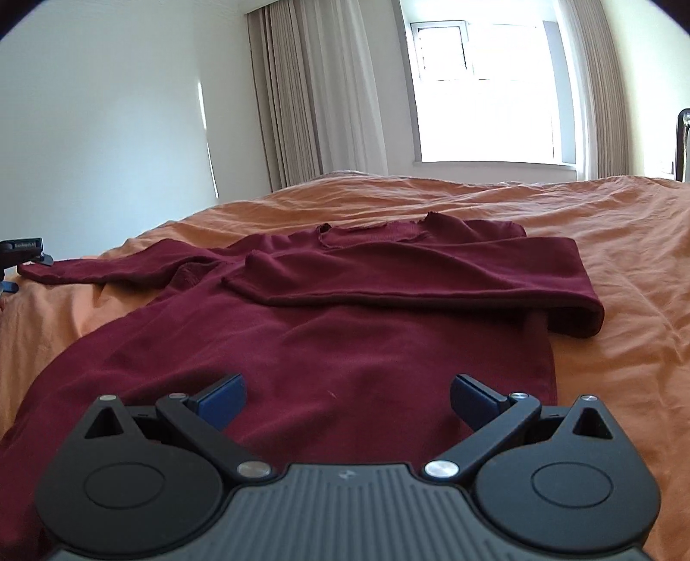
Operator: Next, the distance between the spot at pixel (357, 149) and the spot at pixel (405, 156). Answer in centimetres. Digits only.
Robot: 40.9
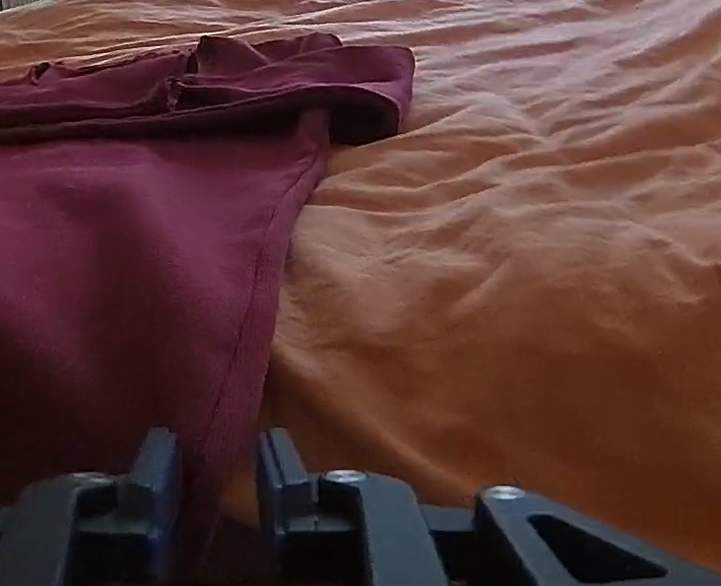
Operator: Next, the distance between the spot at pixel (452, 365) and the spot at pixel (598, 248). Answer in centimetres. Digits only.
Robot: 7.4
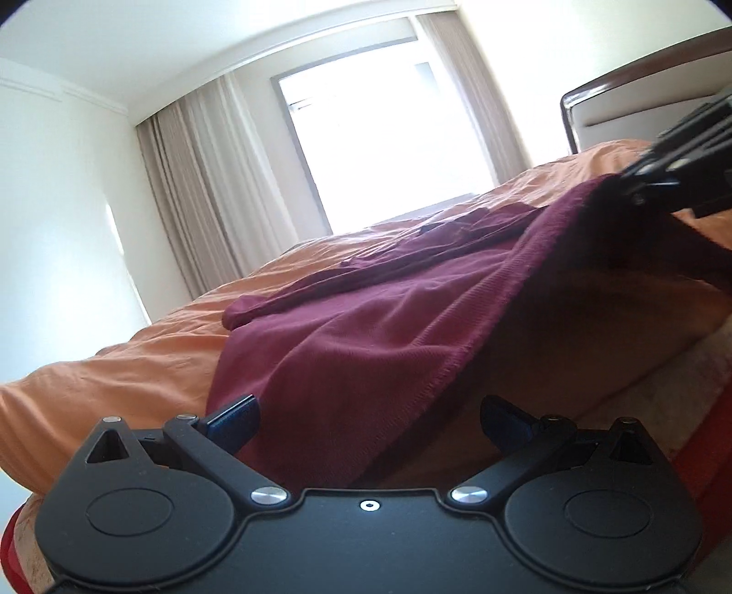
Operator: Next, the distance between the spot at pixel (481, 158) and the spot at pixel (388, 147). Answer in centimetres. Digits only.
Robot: 84.9
